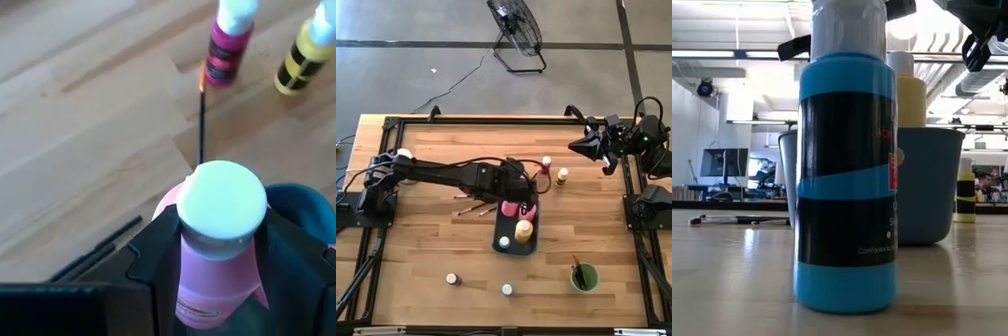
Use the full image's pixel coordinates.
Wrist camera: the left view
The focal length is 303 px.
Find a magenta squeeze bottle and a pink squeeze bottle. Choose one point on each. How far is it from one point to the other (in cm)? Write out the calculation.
Magenta squeeze bottle: pixel (225, 41), depth ≈ 24.0 cm
Pink squeeze bottle: pixel (209, 271), depth ≈ 11.1 cm
Difference across the image ≈ 14.1 cm
Depth difference = 24.0 - 11.1 = 12.9 cm
Distance = √(difference across the image² + depth difference²) = √(14.1² + 12.9²) = 19.1 cm
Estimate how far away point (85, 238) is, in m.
0.269
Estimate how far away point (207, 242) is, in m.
0.090
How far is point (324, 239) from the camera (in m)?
0.213
